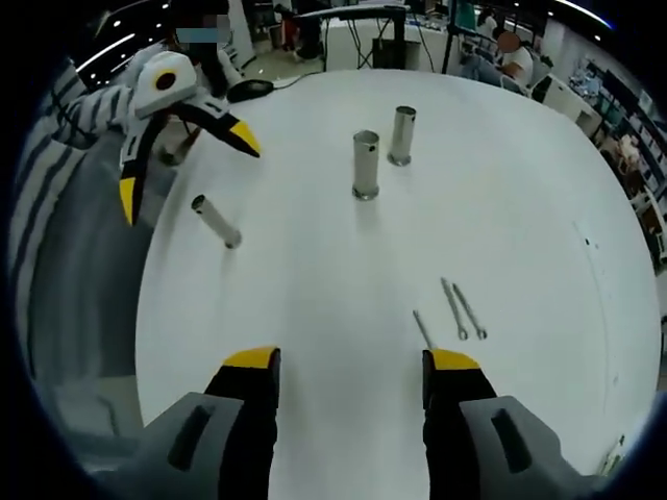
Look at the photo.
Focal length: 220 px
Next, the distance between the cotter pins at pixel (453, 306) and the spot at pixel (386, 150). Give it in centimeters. 18.2cm.
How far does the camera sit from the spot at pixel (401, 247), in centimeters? 17.8cm.
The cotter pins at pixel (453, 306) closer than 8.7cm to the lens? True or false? False.
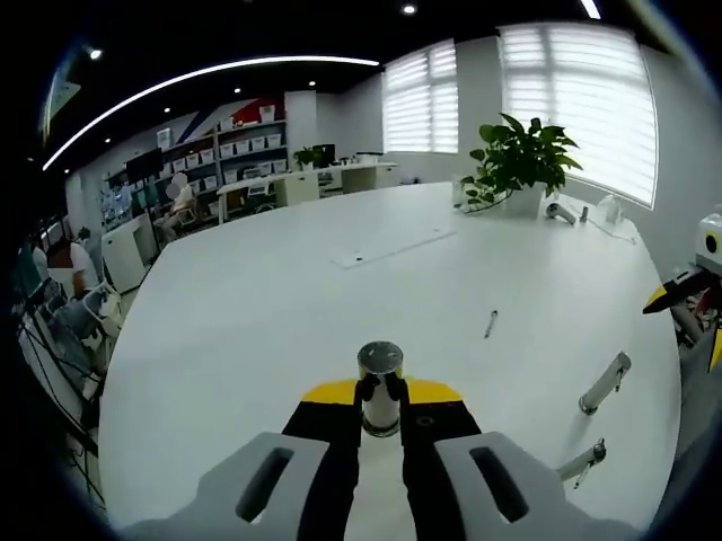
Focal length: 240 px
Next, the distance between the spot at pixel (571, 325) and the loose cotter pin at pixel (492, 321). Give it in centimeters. 12.5cm.
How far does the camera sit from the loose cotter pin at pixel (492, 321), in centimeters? 26.6cm.
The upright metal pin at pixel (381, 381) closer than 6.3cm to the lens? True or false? False.
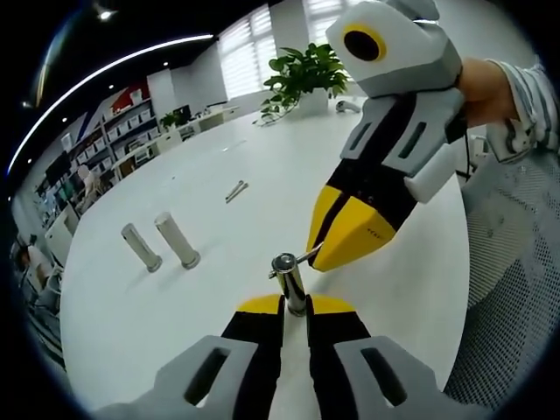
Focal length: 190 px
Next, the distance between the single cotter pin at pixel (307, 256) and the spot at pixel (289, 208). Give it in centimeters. 13.4cm.
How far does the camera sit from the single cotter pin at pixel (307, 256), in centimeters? 10.7cm.
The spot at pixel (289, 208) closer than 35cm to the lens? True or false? True.
